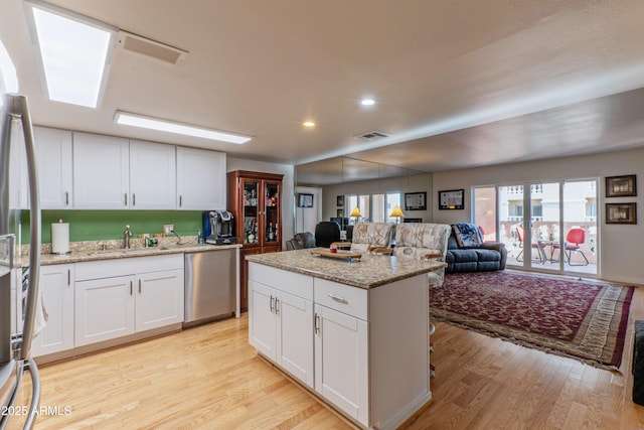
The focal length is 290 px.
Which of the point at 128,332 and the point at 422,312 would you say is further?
the point at 128,332

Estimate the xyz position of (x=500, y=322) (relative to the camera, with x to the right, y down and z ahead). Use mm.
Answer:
(2075, 1251, 3350)

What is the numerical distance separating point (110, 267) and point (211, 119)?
1828 mm

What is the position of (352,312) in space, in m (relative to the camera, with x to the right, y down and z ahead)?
(0.19, 0.59, 1.75)

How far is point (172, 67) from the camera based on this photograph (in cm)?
195

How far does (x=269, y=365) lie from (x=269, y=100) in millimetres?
2340

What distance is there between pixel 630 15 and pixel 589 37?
0.63 feet

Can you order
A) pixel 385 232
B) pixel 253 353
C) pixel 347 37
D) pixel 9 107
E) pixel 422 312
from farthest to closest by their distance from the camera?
pixel 385 232, pixel 253 353, pixel 422 312, pixel 347 37, pixel 9 107

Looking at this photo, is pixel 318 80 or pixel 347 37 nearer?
pixel 347 37

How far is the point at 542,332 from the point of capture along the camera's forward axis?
306 cm

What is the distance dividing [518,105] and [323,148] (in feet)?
8.16

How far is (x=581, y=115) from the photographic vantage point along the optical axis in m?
3.13

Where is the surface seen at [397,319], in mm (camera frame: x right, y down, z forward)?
(485, 669, 1842)

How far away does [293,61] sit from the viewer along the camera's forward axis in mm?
1903

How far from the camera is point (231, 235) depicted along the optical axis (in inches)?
166

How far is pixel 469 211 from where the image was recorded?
7316 mm

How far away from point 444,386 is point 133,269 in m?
3.15

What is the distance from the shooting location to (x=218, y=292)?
3676 mm

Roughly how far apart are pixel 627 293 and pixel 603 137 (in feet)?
8.03

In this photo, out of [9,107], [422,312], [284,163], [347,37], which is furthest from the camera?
[284,163]

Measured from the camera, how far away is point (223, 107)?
2648 millimetres

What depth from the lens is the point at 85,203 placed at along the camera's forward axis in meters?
3.16

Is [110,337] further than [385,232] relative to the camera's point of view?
No
